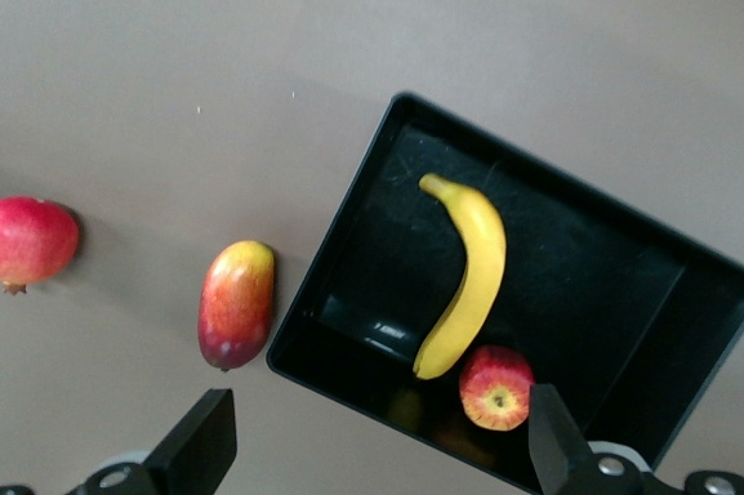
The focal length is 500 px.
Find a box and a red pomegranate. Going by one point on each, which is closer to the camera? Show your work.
Box: pixel (606, 282), depth ≈ 47.8 cm
Red pomegranate: pixel (32, 240), depth ≈ 42.0 cm
Compare the depths: 42.0 < 47.8
Closer: red pomegranate
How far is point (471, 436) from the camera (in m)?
0.430
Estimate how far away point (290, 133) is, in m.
0.461
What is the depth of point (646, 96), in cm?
45.0
